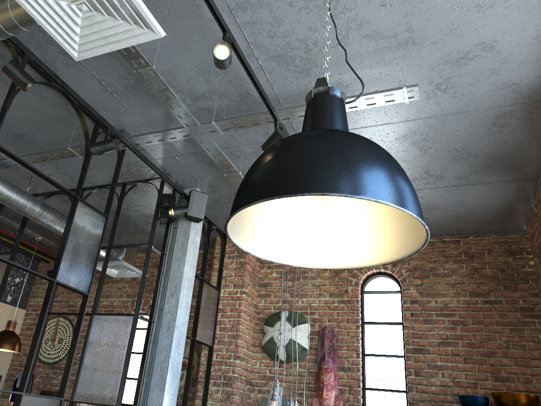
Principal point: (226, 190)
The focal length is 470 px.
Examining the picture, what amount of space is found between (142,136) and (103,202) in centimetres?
174

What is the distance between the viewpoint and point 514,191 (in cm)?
375

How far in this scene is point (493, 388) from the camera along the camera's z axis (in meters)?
3.95

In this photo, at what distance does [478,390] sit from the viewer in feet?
13.1

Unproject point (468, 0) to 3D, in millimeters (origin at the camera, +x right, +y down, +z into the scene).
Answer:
(1157, -910, 2230)

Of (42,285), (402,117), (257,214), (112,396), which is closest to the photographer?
(257,214)

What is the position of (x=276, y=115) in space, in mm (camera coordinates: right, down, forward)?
(312, -475, 2931)

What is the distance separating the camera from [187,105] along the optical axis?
322 cm

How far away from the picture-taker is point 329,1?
5.45 ft

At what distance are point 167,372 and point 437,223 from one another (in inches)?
111

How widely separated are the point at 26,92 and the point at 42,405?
2068mm

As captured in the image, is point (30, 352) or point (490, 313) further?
point (490, 313)

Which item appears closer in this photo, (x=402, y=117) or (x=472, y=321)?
(x=402, y=117)

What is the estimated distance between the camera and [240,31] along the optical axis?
2.56 meters

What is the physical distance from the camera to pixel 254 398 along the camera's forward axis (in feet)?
15.5

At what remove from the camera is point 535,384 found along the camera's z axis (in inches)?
152

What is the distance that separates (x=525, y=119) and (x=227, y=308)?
320 centimetres

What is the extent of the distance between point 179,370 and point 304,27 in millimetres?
2760

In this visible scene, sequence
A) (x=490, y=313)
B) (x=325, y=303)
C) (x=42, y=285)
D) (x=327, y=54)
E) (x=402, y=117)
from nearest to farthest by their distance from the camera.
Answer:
(x=327, y=54), (x=402, y=117), (x=490, y=313), (x=325, y=303), (x=42, y=285)

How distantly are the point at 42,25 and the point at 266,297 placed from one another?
3874mm

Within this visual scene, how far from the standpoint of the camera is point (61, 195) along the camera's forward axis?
485 centimetres

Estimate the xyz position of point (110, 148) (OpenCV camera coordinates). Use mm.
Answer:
(-792, -288, 3185)
